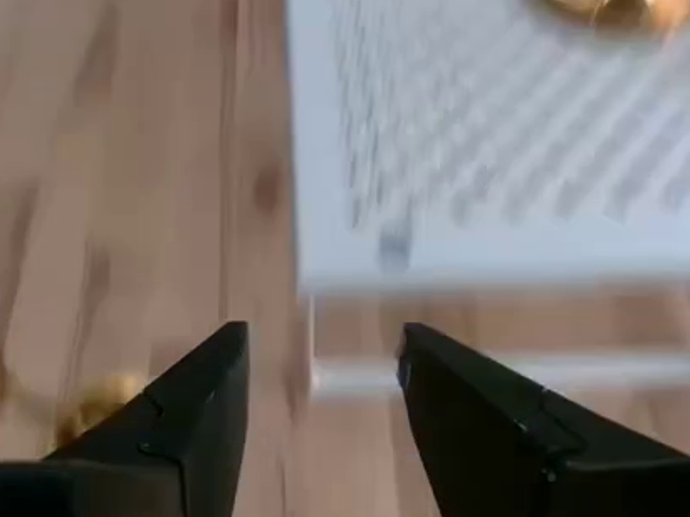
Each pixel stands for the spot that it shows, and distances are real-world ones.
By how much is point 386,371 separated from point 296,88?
0.172 metres

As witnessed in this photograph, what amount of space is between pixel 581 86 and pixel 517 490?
0.546 feet

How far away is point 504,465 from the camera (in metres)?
0.071

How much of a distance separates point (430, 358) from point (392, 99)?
0.401ft

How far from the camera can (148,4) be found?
43.4cm

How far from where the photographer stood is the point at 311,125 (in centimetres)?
18.5

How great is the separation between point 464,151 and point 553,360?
0.177 m

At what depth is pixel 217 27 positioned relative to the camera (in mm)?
424

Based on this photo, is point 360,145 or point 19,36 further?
point 19,36

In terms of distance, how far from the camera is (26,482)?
33 mm

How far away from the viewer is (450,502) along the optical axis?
8.7 centimetres

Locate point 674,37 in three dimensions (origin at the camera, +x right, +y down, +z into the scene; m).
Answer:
(0.117, -0.079, 0.208)

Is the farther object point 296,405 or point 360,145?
point 296,405

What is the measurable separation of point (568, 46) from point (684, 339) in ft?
0.653

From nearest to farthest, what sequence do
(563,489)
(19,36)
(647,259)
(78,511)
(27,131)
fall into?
1. (78,511)
2. (563,489)
3. (647,259)
4. (27,131)
5. (19,36)

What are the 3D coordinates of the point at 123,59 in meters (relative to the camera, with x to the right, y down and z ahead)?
(-0.174, -0.156, 0.406)

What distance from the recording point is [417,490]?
0.281 metres

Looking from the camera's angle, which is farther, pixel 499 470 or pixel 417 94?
pixel 417 94

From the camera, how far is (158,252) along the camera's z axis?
0.333 m

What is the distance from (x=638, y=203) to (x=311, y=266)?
10.1cm

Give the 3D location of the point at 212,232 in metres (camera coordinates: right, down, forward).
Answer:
(-0.085, -0.017, 0.341)

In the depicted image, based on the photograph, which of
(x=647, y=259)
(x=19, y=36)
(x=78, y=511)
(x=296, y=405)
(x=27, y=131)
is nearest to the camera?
(x=78, y=511)

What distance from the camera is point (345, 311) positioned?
322 millimetres
